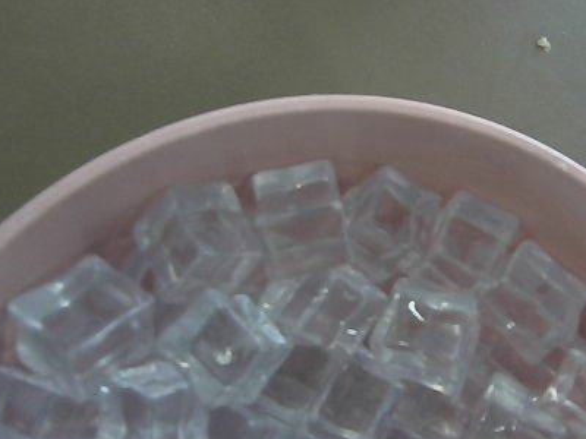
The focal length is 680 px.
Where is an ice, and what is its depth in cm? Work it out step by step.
Pixel: (226, 346)
Edge pixels: (192, 381), (261, 312)
Size in pixels = sqrt((261 - 192)^2 + (381 - 312)^2) = 98 px
Physical size: about 2.3 cm
Distance from the camera = focal length * physical size / size in pixels = 680 * 2.3 / 98 = 16.0 cm
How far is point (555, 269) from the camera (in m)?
0.188
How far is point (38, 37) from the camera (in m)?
0.232
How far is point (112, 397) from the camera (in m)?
0.162
